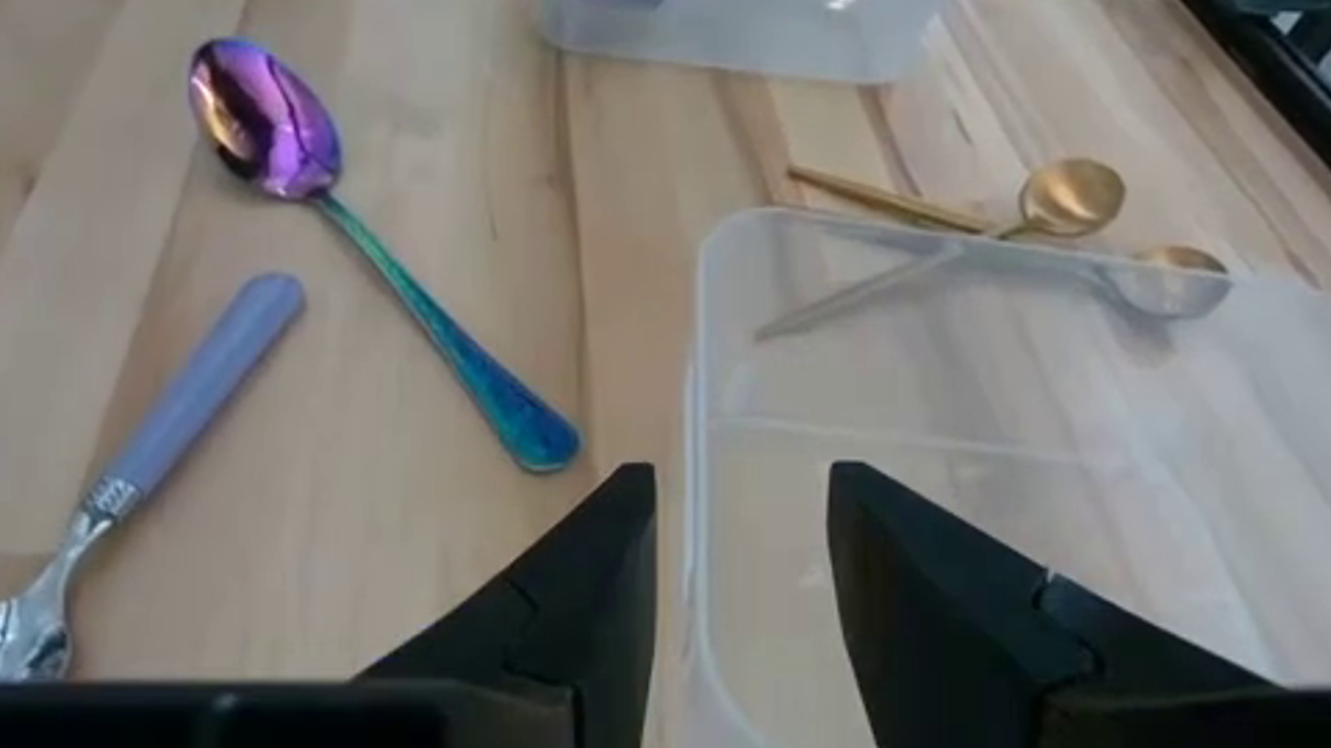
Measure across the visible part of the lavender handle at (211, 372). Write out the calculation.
Actual size ≈ 7.9 cm
Edges: (122, 482), (288, 278)
Apparent size = √((288 - 122)² + (482 - 278)²) = 263 px
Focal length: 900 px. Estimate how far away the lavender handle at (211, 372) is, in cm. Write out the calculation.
Depth = focal length × actual size / apparent size = 900 × 7.9 / 263 = 27.0 cm
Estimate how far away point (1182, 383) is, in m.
0.335
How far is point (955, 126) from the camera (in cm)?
41.9
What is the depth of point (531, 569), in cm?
7.5
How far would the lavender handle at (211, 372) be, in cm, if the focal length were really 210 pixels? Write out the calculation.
Depth = focal length × actual size / apparent size = 210 × 7.9 / 263 = 6.3 cm
